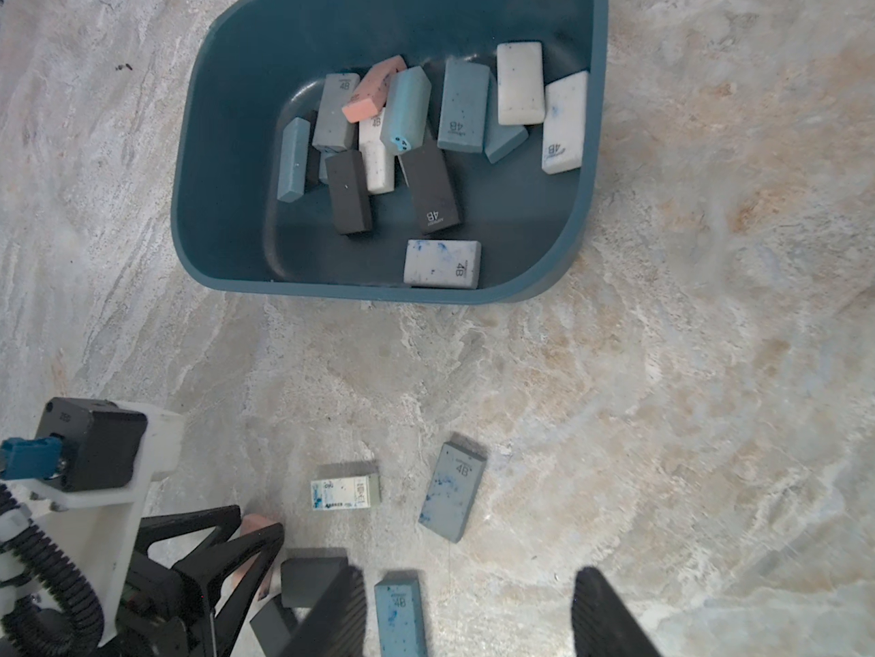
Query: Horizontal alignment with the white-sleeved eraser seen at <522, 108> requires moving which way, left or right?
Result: right
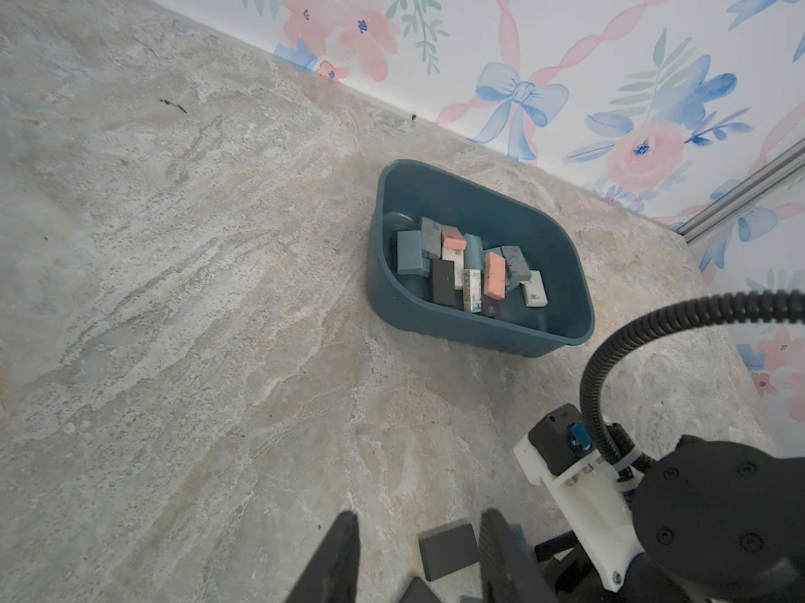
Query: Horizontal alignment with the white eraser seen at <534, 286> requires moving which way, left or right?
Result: right
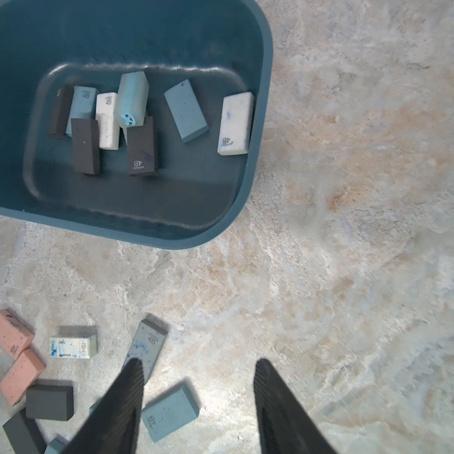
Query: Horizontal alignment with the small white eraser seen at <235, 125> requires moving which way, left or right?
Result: right
